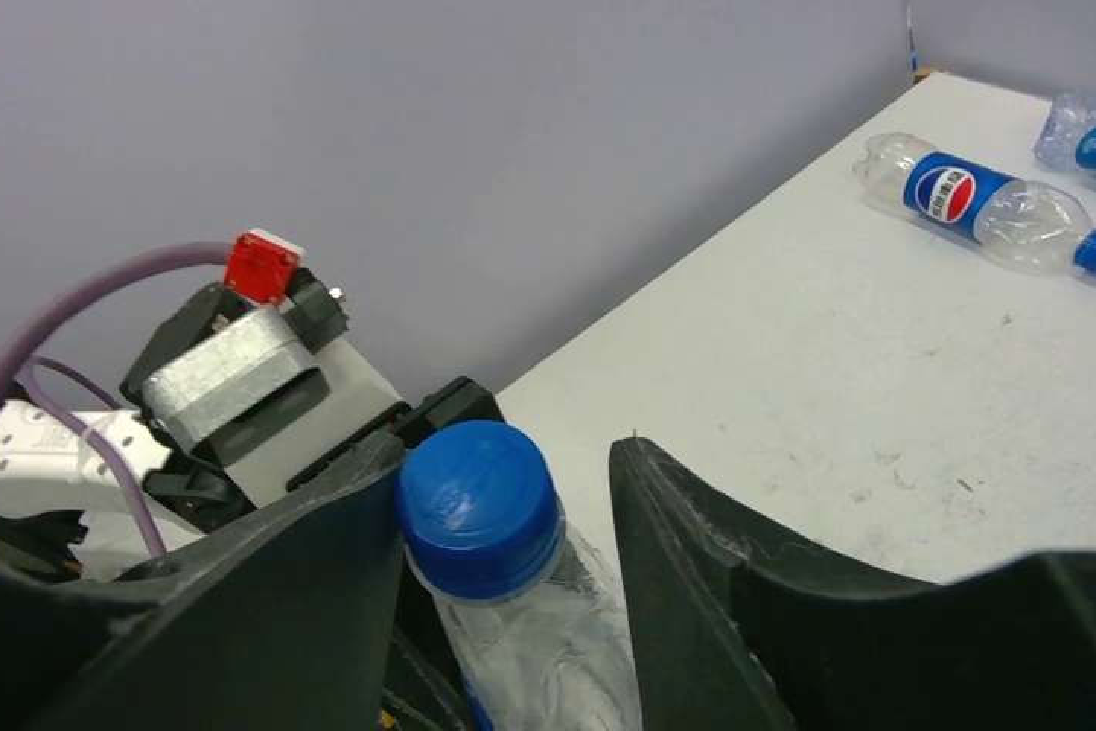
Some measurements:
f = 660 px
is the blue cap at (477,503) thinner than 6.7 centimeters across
yes
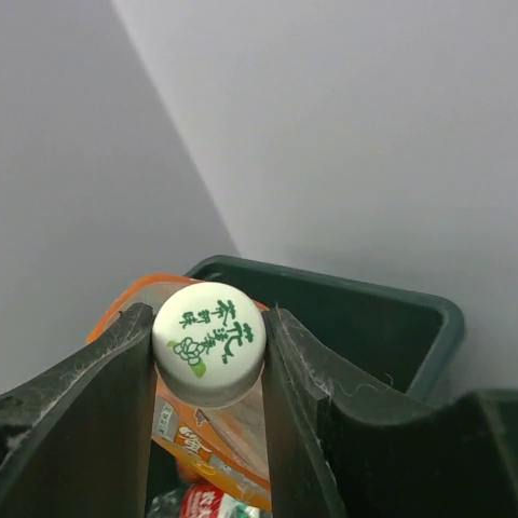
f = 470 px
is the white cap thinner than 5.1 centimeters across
yes
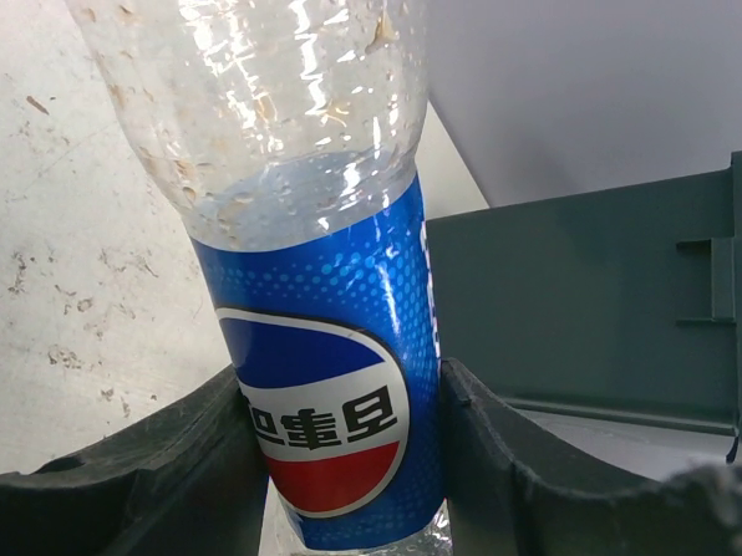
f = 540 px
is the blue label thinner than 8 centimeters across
yes
